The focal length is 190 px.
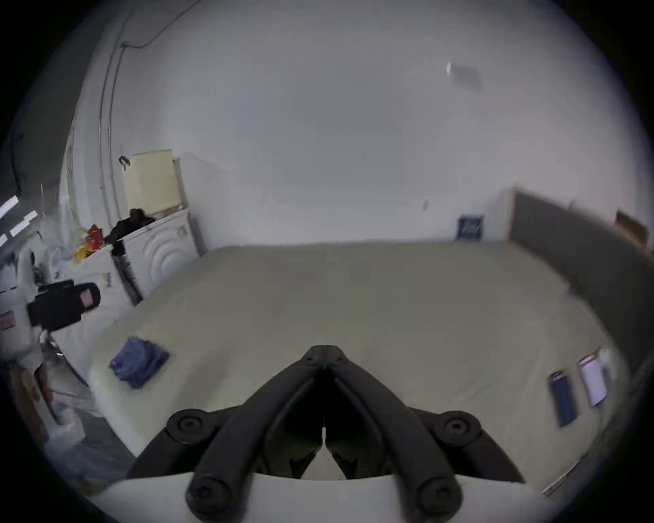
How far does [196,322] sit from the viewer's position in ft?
1.798

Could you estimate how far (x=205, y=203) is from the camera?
1216 mm

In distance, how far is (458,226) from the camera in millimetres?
973

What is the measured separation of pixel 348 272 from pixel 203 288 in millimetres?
652

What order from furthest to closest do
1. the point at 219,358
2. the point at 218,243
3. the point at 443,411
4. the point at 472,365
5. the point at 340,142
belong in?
1. the point at 218,243
2. the point at 340,142
3. the point at 219,358
4. the point at 472,365
5. the point at 443,411

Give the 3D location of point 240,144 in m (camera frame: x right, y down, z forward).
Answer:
(-0.539, -0.733, 0.987)

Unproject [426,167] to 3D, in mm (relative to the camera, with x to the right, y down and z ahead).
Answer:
(538, -512, 879)

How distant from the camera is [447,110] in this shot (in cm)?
69.6

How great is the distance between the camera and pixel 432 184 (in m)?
0.910

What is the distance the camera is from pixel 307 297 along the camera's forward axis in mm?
642

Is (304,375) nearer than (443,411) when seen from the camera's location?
Yes

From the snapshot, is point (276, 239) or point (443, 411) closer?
point (443, 411)

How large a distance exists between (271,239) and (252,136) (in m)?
0.675

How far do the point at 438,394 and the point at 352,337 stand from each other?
9.79 inches

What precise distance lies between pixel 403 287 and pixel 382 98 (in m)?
0.951

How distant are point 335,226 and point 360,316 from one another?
2.289 feet

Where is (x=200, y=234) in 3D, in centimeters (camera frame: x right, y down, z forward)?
(-102.1, -22.4, 134.3)

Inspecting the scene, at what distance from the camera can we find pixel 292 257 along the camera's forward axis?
0.984 meters

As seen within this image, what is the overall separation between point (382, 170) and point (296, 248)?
0.649 meters

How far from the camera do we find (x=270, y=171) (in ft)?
3.422

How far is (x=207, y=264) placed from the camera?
1.029 metres

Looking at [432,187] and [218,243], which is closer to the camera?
[432,187]

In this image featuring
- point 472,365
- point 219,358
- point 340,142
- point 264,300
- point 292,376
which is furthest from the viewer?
point 340,142
